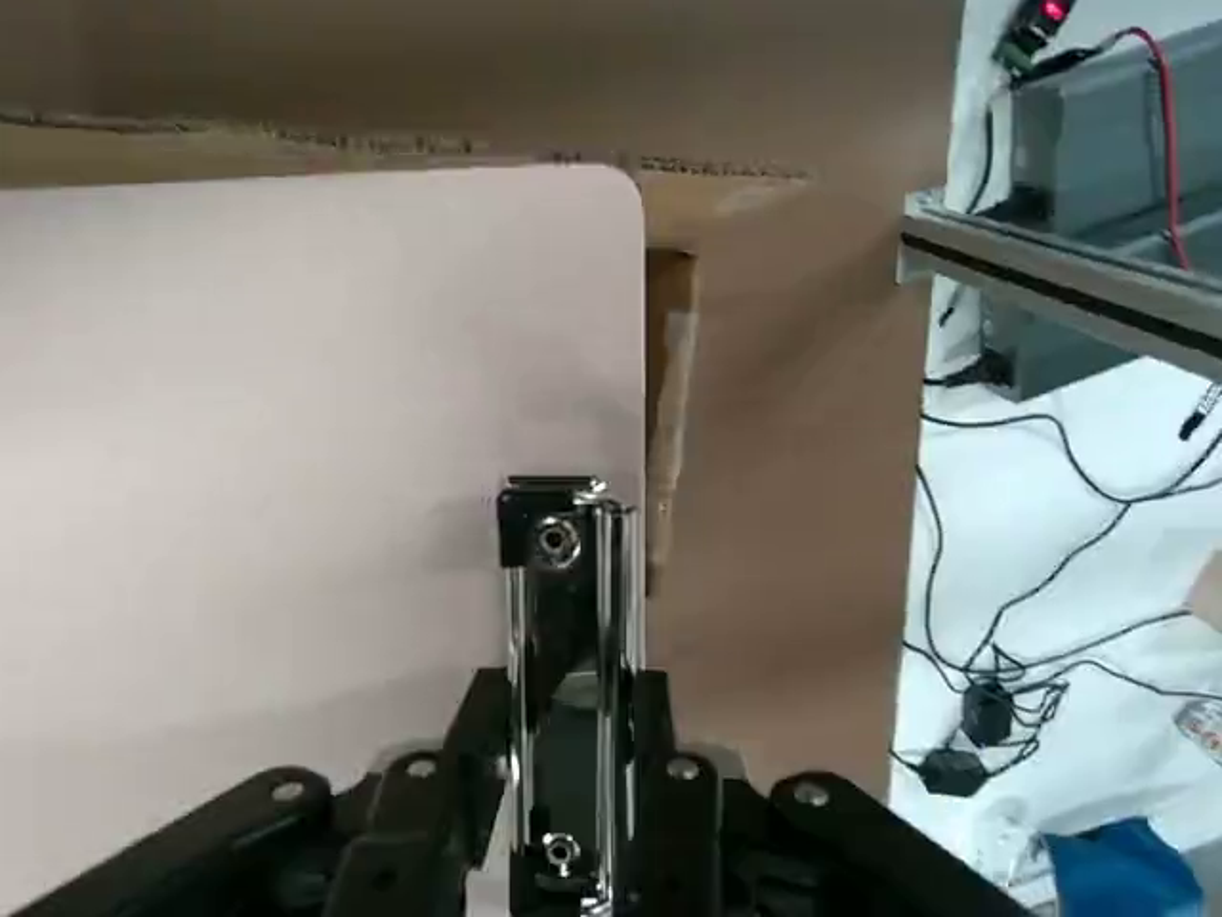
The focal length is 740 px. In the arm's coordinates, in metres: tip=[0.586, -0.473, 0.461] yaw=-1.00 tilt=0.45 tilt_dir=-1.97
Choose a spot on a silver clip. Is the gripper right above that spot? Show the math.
Silver clip: pixel (558, 660)
Where the gripper would land: (575, 709)
Error right in the image ≈ -0.003 m
Error up in the image ≈ 0.017 m
Image right, in the arm's axes = (cos(yaw), sin(yaw)) = (cos(-1.00), sin(-1.00)) = (0.540, -0.841)
Image up, in the arm's axes = (-sin(yaw), cos(yaw)) = (0.841, 0.540)
Move = error right × image right + error up × image up = -0.003 × (0.540, -0.841) + 0.017 × (0.841, 0.540) = (0.013, 0.012) m
Target = tip + move = (0.586, -0.473) + (0.013, 0.012) = (0.599, -0.461) m
Distance to move = √(0.013² + 0.012²) = 0.018 m
Lined up (within 0.02 m)? 0.018 < 0.02, so yes
